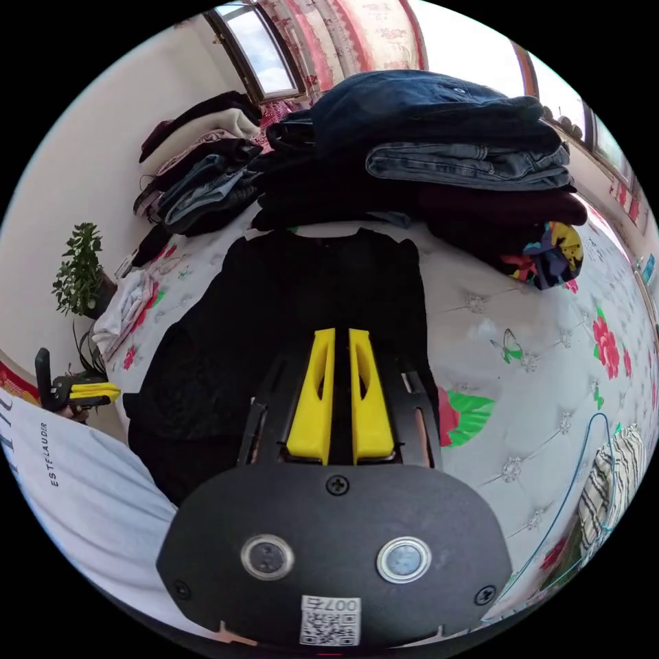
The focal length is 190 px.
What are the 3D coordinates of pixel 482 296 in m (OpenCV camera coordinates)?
(0.254, -0.062, 0.256)

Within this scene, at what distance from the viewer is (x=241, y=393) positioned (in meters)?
0.272

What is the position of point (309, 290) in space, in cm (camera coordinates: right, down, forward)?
(-3.6, -7.8, 33.1)

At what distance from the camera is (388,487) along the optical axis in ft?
0.138

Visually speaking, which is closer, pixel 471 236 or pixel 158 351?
pixel 471 236

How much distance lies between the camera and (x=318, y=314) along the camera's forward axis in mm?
305

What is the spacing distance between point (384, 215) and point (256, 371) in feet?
1.292

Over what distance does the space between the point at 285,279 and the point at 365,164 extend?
10.08 inches

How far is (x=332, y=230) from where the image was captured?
0.406 m

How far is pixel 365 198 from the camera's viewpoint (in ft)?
1.083

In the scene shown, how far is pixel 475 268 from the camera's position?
0.924ft

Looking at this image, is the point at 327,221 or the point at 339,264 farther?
the point at 327,221

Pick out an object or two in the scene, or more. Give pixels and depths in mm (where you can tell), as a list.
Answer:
- potted plant (79,268)
- striped cloth (607,473)
- shirt (288,309): 324 mm

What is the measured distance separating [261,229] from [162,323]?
395mm

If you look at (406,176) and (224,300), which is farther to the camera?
(224,300)

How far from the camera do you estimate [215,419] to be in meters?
0.264

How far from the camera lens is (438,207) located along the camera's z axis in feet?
0.863

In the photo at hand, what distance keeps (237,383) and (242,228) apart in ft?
1.677
